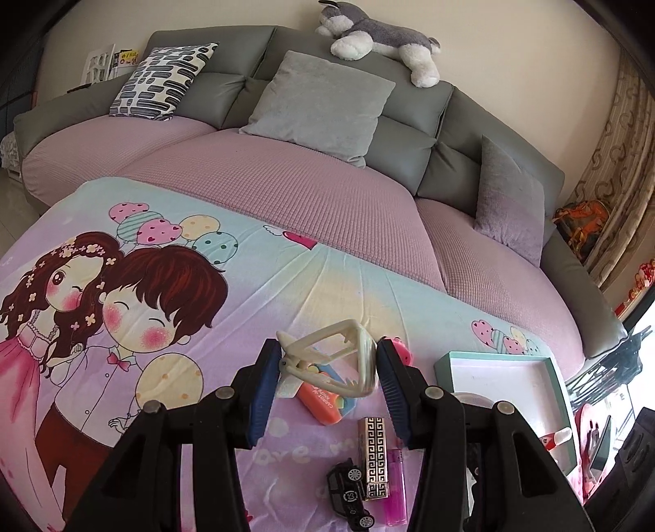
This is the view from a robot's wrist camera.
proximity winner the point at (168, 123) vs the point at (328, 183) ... point at (328, 183)
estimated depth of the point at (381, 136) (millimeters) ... 756
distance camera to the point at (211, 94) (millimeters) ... 698
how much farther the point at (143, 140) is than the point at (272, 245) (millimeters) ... 160
